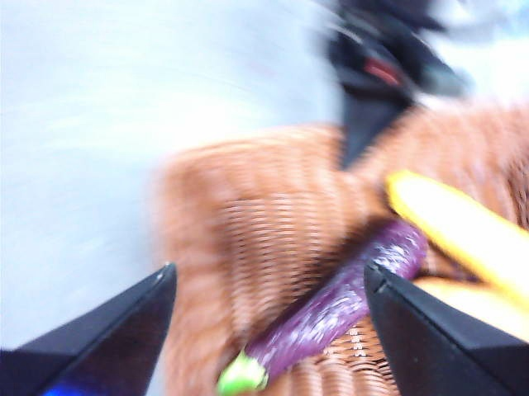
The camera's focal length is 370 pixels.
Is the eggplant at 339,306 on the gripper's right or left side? Right
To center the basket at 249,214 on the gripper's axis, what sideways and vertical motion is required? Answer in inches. 0.6 in to the left, then 1.5 in down
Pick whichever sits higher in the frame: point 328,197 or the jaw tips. Point 328,197
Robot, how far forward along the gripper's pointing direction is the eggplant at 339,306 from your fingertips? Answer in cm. Approx. 8.4 cm
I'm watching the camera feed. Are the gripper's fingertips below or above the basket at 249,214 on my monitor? Below
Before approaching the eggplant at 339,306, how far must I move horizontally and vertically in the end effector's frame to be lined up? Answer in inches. 1.7 in to the right, then 3.0 in down
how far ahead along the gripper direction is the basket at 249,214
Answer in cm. Approx. 14.6 cm
